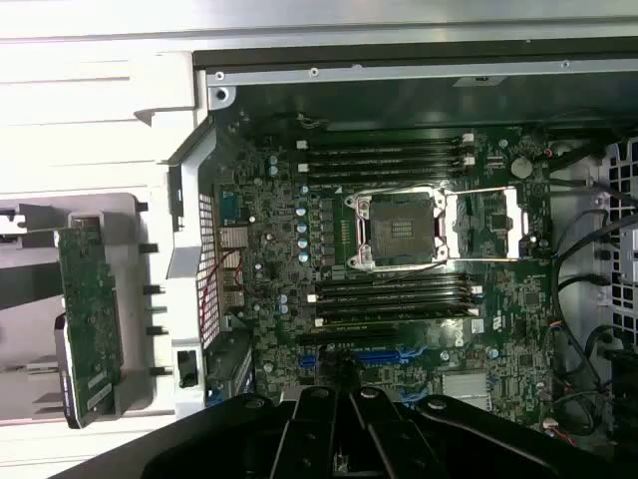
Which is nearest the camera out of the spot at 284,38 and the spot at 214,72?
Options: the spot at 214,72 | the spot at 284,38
the spot at 214,72
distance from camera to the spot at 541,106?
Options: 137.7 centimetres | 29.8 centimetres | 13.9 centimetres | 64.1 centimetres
29.8 centimetres
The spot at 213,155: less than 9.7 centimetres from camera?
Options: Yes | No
No
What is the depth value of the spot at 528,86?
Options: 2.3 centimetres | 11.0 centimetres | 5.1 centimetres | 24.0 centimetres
24.0 centimetres
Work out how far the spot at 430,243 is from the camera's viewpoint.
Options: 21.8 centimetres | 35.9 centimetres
35.9 centimetres
